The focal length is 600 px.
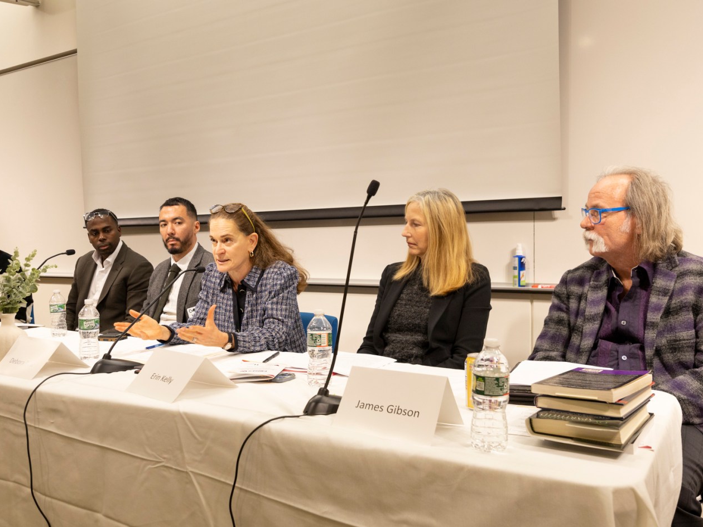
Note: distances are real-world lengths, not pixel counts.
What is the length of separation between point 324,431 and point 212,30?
348cm

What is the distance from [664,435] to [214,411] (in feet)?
2.86

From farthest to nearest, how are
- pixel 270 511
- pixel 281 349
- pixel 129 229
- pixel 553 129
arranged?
pixel 129 229 → pixel 553 129 → pixel 281 349 → pixel 270 511

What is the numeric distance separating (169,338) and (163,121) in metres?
2.49

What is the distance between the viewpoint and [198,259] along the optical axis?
10.4 ft

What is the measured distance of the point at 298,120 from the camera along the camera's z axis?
3635 millimetres

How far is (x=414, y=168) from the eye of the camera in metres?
3.26

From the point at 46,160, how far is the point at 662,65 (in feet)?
14.9

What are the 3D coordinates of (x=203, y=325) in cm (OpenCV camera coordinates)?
(-61, 26, 244)

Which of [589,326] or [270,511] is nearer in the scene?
[270,511]

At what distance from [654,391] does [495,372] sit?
0.68 meters

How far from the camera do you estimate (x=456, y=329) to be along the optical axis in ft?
7.86

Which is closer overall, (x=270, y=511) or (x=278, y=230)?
(x=270, y=511)

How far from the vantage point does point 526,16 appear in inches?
114

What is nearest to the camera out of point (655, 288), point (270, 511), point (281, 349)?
point (270, 511)

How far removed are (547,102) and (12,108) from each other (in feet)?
15.0

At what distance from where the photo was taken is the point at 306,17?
3551 millimetres

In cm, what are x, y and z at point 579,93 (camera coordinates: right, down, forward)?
(108, -80, 292)

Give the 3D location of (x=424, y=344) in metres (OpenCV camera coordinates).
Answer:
(0.29, 0.33, 2.43)

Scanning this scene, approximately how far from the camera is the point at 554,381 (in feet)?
3.57

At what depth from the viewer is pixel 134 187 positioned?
14.4ft

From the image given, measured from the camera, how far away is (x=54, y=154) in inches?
193
